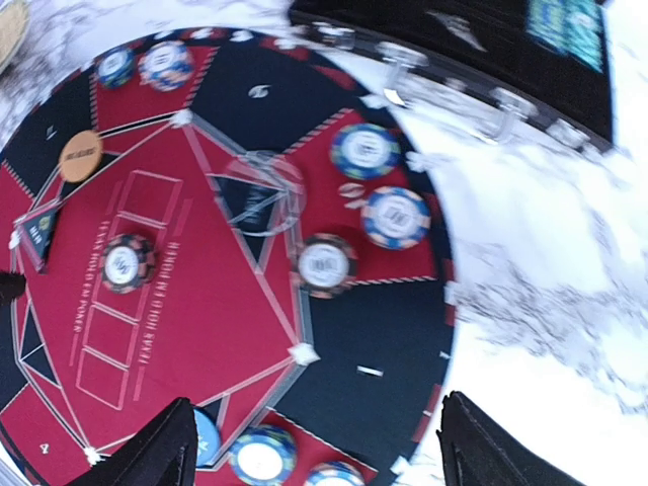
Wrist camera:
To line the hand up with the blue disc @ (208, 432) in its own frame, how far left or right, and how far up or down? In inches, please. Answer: Left 3.0 inches, down 4.9 inches.
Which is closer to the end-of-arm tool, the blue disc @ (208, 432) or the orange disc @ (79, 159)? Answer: The blue disc.
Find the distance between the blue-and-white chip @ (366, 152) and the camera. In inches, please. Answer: 8.8 inches.
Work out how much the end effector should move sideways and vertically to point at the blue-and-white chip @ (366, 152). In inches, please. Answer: Right 1.3 inches, up 1.6 inches.
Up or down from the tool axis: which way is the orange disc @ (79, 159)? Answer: Up.
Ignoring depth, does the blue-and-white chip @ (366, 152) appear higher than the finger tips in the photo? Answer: Yes.
